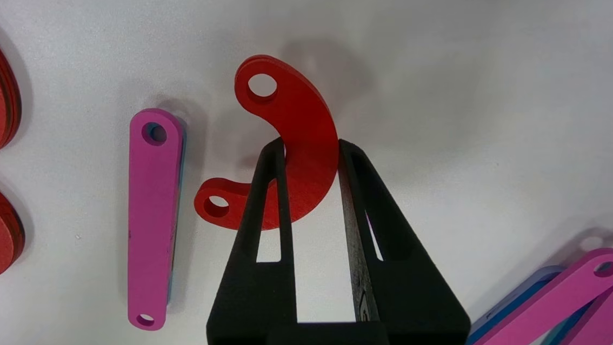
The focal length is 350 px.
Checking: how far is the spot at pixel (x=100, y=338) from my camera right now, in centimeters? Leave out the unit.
21
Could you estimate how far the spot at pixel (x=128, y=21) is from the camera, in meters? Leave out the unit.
0.12
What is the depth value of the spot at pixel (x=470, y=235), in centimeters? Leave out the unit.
16
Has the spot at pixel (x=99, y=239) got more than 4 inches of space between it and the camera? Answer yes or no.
yes
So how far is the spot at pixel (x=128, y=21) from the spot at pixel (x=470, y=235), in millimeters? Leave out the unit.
168
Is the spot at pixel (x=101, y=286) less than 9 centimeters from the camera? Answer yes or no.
no
